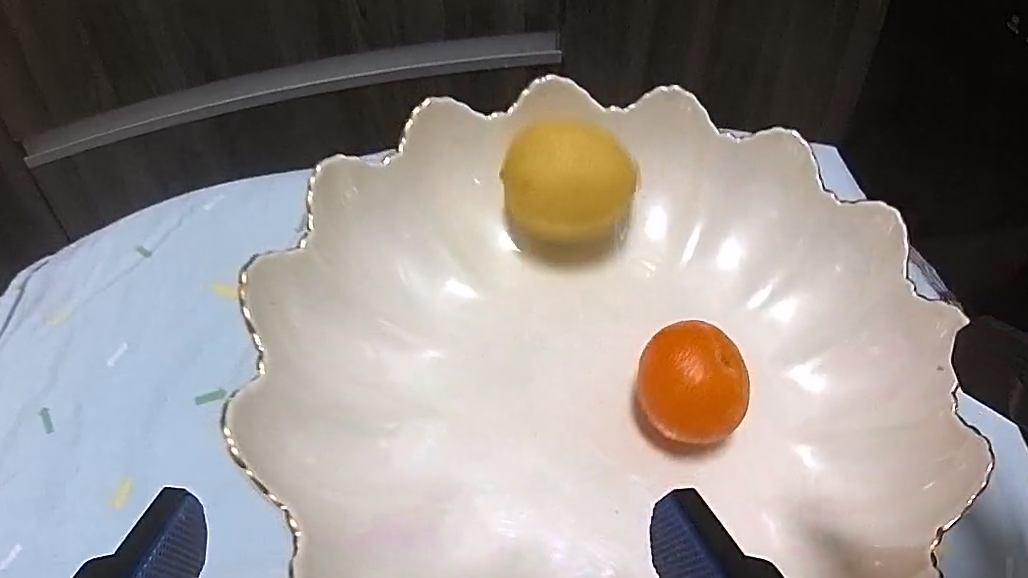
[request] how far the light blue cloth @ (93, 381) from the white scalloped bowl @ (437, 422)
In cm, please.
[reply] 17 centimeters
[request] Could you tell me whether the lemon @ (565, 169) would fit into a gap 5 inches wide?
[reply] yes
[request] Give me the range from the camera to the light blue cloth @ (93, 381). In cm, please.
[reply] 27 centimeters
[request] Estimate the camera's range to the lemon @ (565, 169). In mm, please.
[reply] 253 millimeters
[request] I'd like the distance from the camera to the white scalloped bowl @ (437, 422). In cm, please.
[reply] 25 centimeters
